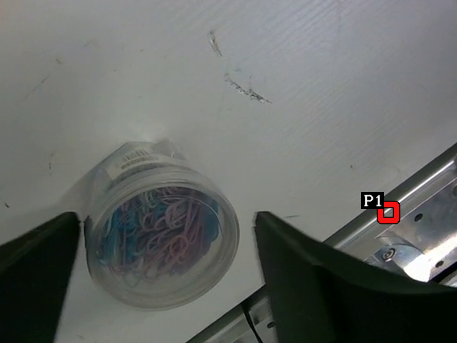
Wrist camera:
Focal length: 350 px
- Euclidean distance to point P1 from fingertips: 161 mm
